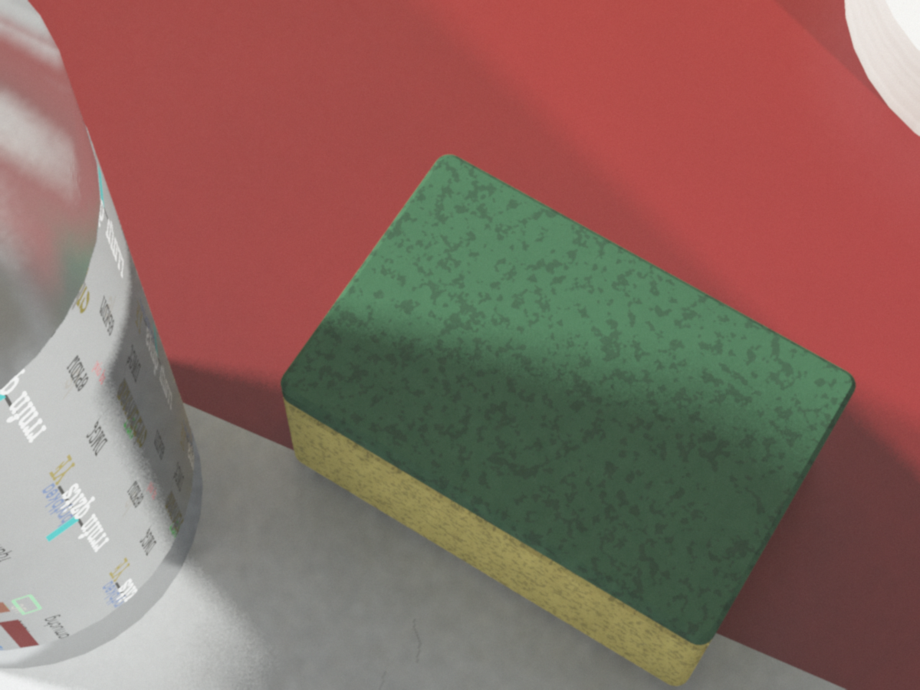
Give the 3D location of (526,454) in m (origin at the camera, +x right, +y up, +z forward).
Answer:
(0.012, -0.020, 0.319)

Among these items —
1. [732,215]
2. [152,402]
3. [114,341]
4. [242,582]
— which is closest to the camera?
[114,341]

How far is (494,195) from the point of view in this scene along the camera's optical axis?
340 millimetres

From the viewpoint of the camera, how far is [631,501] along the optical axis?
316 millimetres

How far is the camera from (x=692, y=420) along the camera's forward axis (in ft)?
1.057

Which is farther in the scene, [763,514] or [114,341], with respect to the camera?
[763,514]

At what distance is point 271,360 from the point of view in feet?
1.212

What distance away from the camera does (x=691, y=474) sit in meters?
0.318

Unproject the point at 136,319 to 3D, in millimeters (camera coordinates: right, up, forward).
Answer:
(-50, 4, 276)

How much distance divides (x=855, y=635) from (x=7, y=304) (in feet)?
0.637

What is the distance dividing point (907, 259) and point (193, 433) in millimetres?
155

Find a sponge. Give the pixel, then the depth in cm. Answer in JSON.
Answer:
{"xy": [561, 415], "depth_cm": 32.2}

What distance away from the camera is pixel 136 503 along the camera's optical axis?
30.5cm

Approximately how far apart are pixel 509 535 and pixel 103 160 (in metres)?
0.132

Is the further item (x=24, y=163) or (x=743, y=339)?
(x=743, y=339)

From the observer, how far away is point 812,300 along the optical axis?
0.377m

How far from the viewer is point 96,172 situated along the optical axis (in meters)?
0.246
